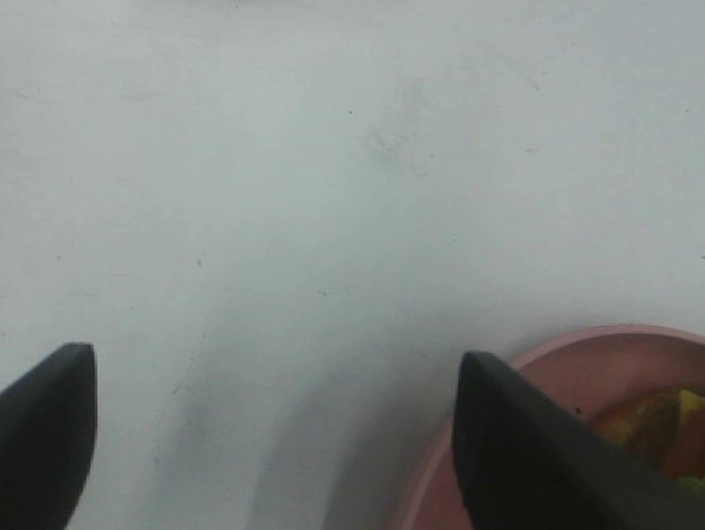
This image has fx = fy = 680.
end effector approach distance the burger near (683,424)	0.072 meters
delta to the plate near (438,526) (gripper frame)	0.050 meters to the right, 0.096 meters down and 0.066 meters forward
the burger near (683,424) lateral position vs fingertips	0.123 meters to the right
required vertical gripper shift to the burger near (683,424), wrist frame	0.062 meters down
